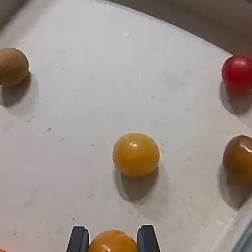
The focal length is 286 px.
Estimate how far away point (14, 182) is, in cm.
15.6
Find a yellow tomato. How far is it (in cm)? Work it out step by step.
Position in the image: (135, 155)
Edge pixels: (112, 155), (159, 155)
Size in the image = 159 − 112 = 47 px
True size ≈ 2.2 cm
Depth = focal length × true size / size in the image = 286 × 2.2 / 47 = 13.4 cm
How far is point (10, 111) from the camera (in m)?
0.17
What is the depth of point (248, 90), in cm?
14.1
